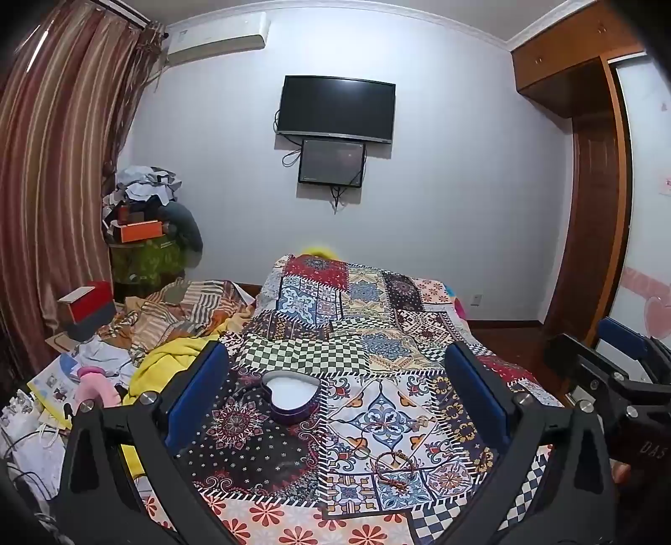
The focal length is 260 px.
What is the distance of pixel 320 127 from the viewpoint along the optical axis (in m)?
1.429

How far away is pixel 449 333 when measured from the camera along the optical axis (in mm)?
779

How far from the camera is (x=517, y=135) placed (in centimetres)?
144.6

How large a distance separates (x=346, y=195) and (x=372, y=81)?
808mm

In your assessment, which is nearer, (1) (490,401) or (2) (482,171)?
(1) (490,401)

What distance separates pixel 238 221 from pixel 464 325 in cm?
150.1

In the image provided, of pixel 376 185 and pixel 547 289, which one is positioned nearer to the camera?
pixel 376 185

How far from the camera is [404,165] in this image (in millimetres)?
1554

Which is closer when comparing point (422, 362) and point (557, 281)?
point (422, 362)

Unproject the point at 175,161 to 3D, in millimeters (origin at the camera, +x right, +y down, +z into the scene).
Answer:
(-1189, -802, 1517)

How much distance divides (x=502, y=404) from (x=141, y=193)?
5.948 ft

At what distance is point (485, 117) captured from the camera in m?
1.424

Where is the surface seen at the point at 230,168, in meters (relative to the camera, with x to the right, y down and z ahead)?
(-0.718, -0.688, 1.556)

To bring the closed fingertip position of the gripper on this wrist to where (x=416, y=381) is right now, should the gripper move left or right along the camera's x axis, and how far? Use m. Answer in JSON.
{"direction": "right", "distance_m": 0.151}

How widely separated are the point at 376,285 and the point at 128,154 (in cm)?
220.3

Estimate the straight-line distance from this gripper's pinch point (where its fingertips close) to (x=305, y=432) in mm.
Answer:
288

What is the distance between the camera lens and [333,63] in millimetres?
1348

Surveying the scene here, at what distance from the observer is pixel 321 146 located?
1462 millimetres

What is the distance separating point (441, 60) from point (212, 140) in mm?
1767

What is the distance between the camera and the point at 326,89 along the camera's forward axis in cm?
135.7

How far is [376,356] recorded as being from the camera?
51.8 centimetres

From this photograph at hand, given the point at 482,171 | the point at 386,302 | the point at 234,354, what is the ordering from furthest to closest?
the point at 482,171, the point at 386,302, the point at 234,354

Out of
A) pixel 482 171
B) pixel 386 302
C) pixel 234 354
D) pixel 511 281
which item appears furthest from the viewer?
pixel 511 281

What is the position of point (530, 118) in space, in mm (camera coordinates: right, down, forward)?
(1609, -1258, 1390)

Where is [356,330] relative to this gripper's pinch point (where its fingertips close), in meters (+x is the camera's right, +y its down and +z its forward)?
(0.053, 0.125, 0.541)

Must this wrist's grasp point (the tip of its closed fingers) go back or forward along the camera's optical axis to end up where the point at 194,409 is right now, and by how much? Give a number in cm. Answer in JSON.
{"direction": "back", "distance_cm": 6.2}

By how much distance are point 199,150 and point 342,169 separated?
3.395 feet
